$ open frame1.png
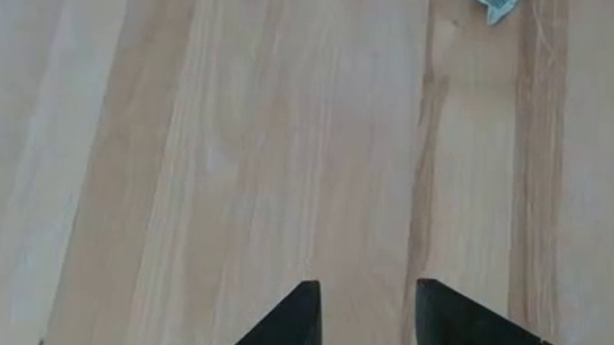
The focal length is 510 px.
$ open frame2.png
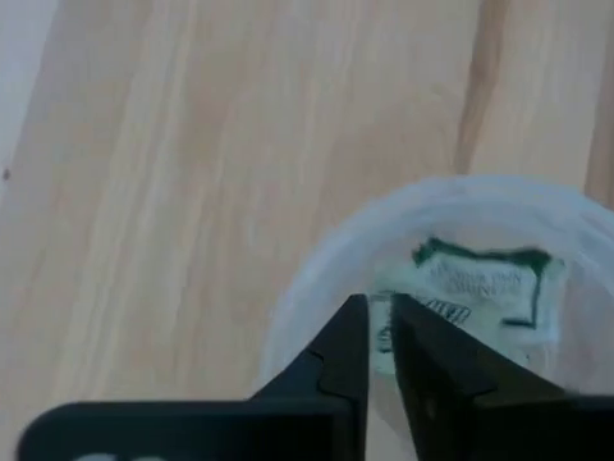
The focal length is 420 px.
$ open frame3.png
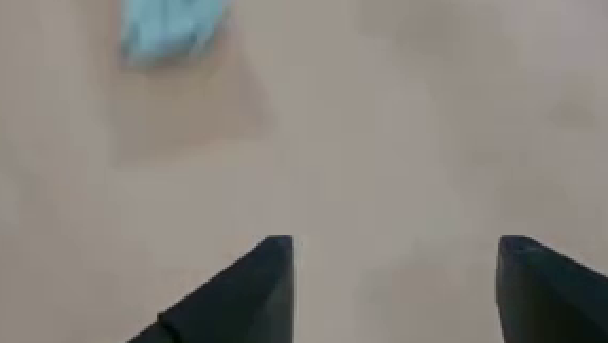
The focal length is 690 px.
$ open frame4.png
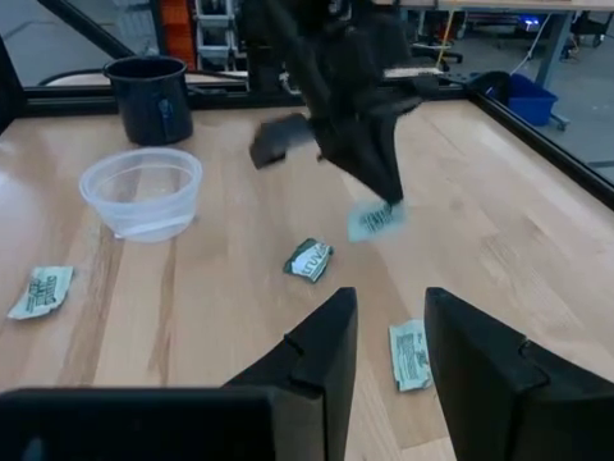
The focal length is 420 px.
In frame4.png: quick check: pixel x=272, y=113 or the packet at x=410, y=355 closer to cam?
It's the packet at x=410, y=355.

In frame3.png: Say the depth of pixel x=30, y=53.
202 millimeters, roughly.

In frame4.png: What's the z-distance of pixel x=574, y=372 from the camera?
Close to 59 millimeters.

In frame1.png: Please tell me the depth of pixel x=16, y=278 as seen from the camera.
The camera is 287 millimeters from pixel x=16, y=278.

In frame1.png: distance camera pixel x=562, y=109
That's 254 millimeters.

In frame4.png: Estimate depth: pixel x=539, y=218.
The camera is 443 millimeters from pixel x=539, y=218.

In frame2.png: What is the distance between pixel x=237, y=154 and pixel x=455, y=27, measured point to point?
approx 101 millimeters

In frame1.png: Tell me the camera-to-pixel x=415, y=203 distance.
I'd estimate 254 millimeters.

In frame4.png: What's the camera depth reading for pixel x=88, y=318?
334 millimeters or so.

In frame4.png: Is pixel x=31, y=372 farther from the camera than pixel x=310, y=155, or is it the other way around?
Pixel x=310, y=155, I'd say.

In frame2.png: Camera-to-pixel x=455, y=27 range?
I'd estimate 162 millimeters.

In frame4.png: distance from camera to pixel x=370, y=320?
It's 328 millimeters away.

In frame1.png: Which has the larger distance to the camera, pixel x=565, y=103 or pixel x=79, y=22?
Pixel x=79, y=22 sits farther back.

